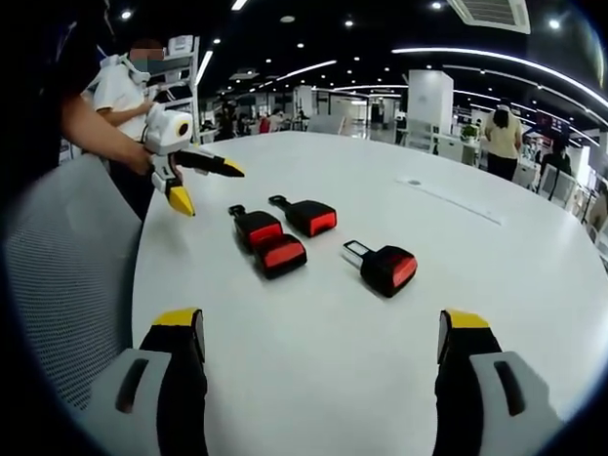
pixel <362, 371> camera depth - 12.8 cm.
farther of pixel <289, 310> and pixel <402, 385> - Pixel <289, 310>.
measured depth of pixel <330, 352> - 14.6 cm.
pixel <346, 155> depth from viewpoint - 78.4 cm.
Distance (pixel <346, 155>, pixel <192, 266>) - 71.4 cm.
